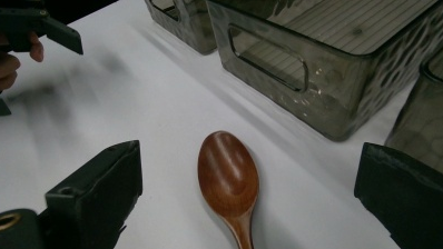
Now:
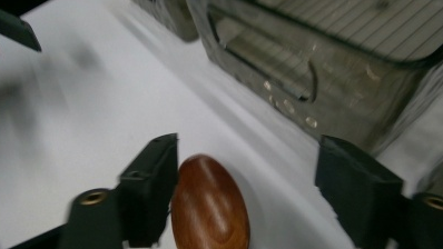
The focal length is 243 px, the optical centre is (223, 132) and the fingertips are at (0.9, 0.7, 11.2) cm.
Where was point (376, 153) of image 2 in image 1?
[350, 132]
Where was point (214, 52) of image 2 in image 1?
[228, 61]
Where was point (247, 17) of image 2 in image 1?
[260, 31]
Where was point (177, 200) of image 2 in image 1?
[202, 164]
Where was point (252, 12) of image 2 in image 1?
[264, 28]
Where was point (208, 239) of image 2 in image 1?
[227, 190]
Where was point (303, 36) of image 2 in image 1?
[299, 43]
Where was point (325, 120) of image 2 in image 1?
[313, 107]
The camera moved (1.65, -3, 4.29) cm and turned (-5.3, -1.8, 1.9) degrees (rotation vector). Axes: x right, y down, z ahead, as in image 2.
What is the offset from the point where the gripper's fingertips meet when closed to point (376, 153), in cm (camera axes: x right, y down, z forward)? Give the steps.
Same point in image 1: (350, 132)
Lens distortion: small
Without the rotation = (350, 132) rotated by (5.3, 1.8, -1.9) degrees = (360, 105)
Parallax in y = 105 - 153 = -48 px
Pixels from centre = 105 - 132 = -27 px
Depth = (focal length · move down - pixels from centre · move ahead) / parallax = (243 · (-3) - (-27) · 4.29) / (-48) = (-729 - (-115.83)) / (-48) = -613.17 / (-48) = 12.8 cm
Right of the camera ≈ 8.2 cm
Down from the camera ≈ 1.2 cm
From the fingertips = (right, down, depth) - fingertips = (8.2, 1.2, 12.8) - (0.9, 0.7, 11.2) = (7.3, 0.5, 1.6) cm
Between the fingers? no
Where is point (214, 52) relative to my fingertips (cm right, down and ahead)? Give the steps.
Same point in image 1: (228, 61)
Lens distortion: small
Without the rotation = (228, 61) rotated by (5.3, 1.8, -1.9) degrees = (233, 36)
Parallax in x = 233 - 214 = 19 px
Pixels from centre = 233 - 223 = 10 px
Depth = (focal length · move right - pixels from centre · move ahead) / parallax = (243 · 1.65 - 10 · 4.29) / 19 = (400.95 - 42.9) / 19 = 358.05 / 19 = 18.8 cm
Right of the camera = (x - centre x) · depth / focal length = (214 - 223) · 18.8 / 243 = -0.7 cm
Down from the camera = (y - centre y) · depth / focal length = (52 - 132) · 18.8 / 243 = -6.2 cm
From the fingertips = (right, down, depth) - fingertips = (-0.7, -6.2, 18.8) - (0.9, 0.7, 11.2) = (-1.6, -6.9, 7.6) cm
Between the fingers? no
